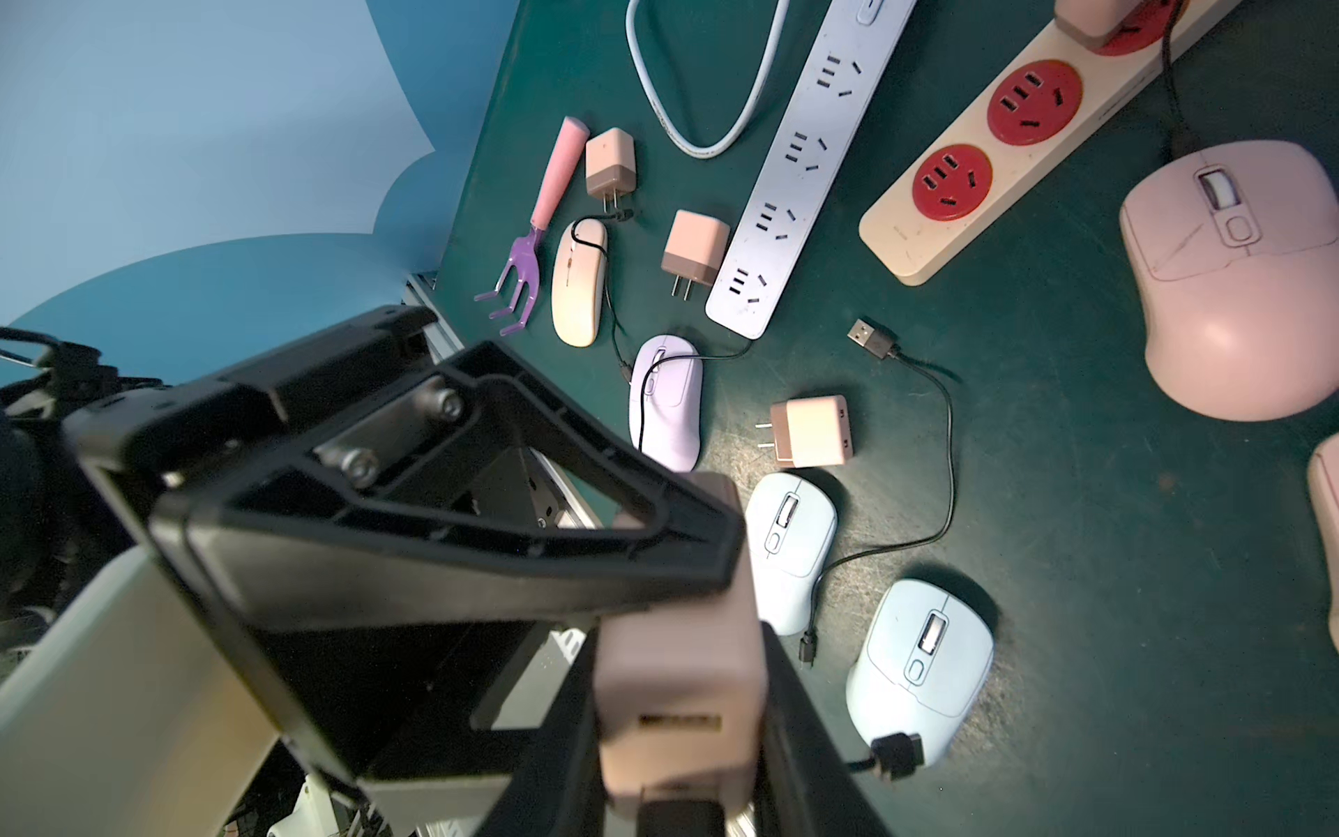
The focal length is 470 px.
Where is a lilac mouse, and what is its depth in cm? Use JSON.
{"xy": [664, 402], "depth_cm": 36.0}
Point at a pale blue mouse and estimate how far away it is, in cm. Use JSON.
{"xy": [922, 674], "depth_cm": 25.6}
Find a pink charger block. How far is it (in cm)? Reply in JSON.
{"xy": [681, 653], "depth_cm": 7.1}
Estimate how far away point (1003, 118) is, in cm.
23.2
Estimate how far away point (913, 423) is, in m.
0.286
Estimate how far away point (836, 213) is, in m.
0.312
